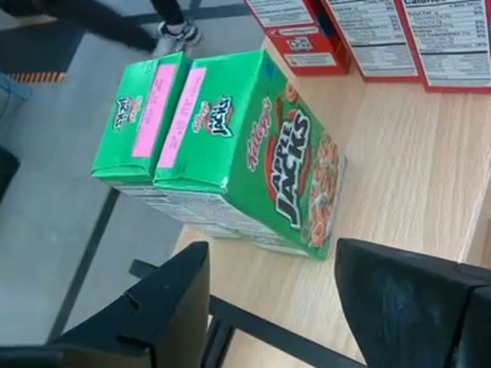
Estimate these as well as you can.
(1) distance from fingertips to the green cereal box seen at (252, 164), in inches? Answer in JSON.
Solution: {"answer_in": 3.9}
